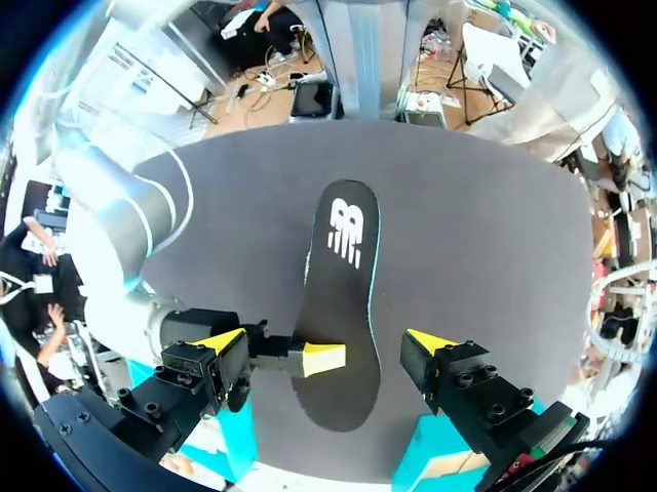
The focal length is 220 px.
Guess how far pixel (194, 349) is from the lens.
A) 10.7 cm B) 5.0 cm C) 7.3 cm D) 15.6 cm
C
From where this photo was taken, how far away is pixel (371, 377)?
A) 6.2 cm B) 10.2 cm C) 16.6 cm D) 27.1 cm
C
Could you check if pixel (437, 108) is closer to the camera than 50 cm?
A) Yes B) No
B
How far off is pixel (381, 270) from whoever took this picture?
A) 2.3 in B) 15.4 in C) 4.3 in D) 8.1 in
B
